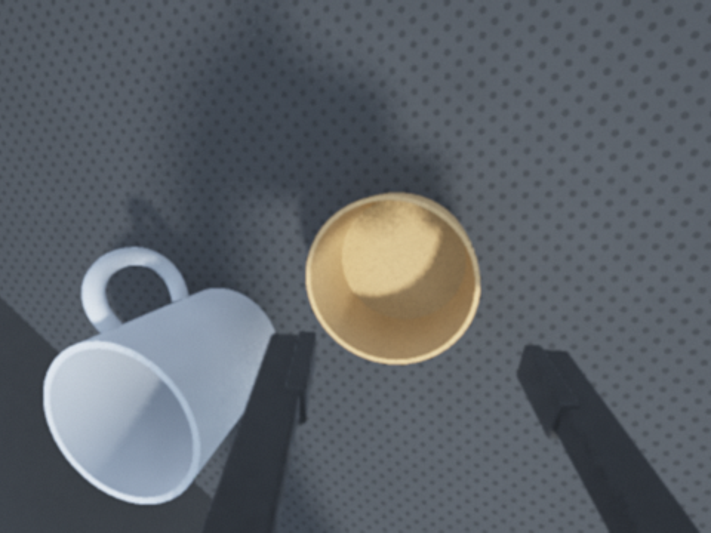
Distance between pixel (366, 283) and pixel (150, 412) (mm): 159 millimetres
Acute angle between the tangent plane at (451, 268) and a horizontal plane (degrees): 0 deg
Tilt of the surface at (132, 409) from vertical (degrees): 3 deg
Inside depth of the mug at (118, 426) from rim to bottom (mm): 91 millimetres
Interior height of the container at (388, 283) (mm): 47 millimetres
